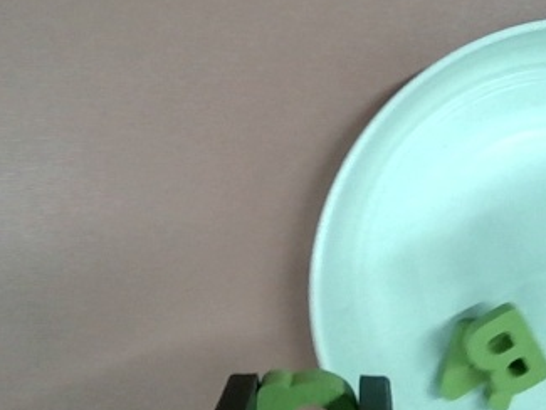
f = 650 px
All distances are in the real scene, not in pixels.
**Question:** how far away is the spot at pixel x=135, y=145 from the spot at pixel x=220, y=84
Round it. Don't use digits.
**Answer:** four centimetres

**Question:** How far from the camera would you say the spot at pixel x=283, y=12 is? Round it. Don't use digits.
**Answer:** twenty-five centimetres

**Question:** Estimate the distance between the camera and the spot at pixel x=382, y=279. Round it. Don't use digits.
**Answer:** twenty-six centimetres

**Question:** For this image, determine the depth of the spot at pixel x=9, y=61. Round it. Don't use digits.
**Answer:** twenty-six centimetres

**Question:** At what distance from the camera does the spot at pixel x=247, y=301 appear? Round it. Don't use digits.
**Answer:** twenty-seven centimetres

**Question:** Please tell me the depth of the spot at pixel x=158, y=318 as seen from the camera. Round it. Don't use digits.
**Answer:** twenty-seven centimetres

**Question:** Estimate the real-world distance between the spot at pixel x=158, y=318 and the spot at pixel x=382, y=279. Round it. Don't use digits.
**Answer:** nine centimetres

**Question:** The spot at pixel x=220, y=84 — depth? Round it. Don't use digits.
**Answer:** twenty-six centimetres

